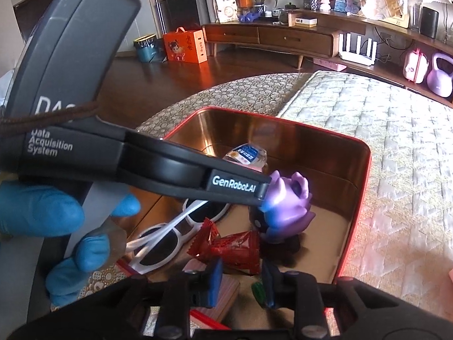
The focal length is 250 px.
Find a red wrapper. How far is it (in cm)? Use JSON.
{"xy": [237, 250], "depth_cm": 18.2}
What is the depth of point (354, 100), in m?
0.34
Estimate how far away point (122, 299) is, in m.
0.07
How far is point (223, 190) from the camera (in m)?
0.11
